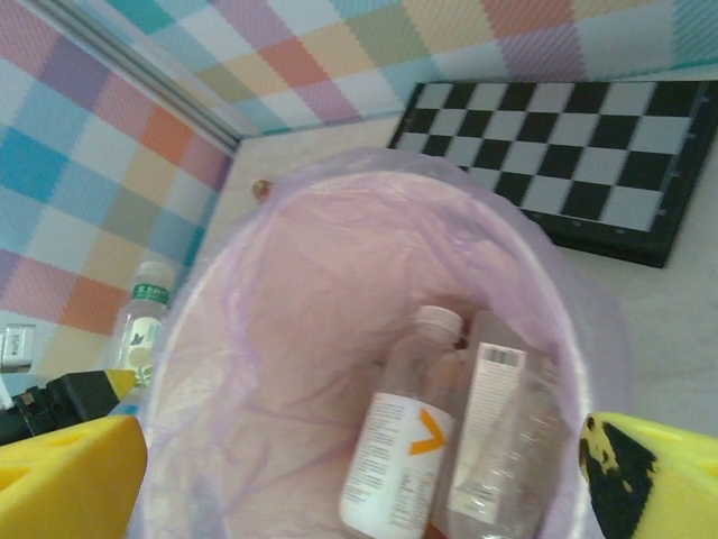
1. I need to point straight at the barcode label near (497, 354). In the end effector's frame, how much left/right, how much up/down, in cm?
Right by 10.9 centimetres; down by 13.6 centimetres.
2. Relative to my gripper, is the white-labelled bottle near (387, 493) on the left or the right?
Right.
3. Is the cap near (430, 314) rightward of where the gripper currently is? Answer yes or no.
Yes.
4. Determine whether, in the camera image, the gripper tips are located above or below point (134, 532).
Above.
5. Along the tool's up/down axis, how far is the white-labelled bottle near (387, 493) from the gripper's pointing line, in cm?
Down by 21.3 centimetres.
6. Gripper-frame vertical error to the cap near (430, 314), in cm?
Down by 13.0 centimetres.
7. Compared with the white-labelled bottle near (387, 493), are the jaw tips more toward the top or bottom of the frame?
Top.
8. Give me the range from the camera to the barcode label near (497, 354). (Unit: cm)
34.1 centimetres.
